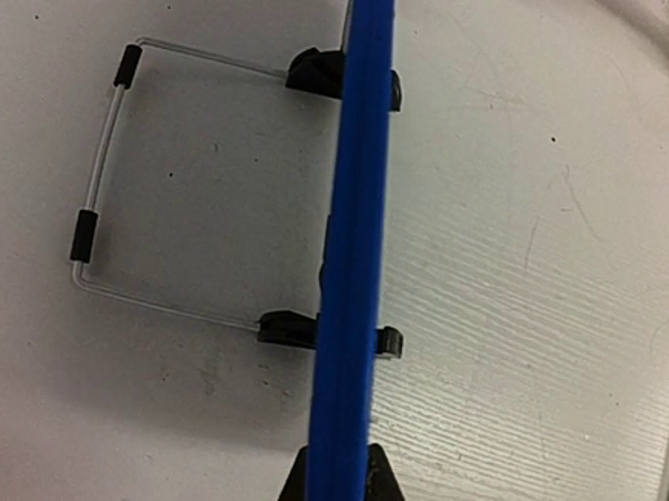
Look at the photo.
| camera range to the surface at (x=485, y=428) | 28.1 centimeters |
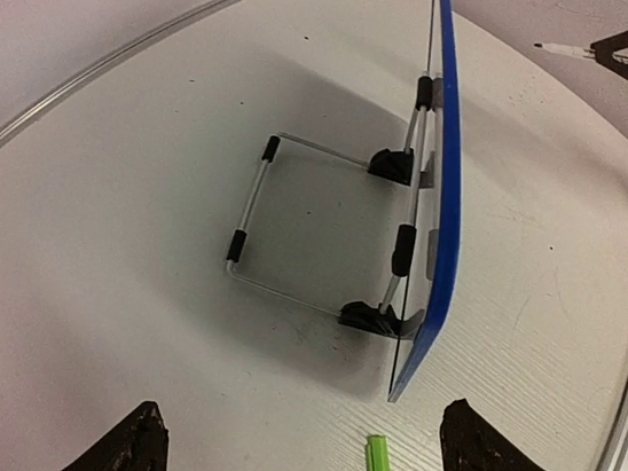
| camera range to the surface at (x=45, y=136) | 35.2 centimeters |
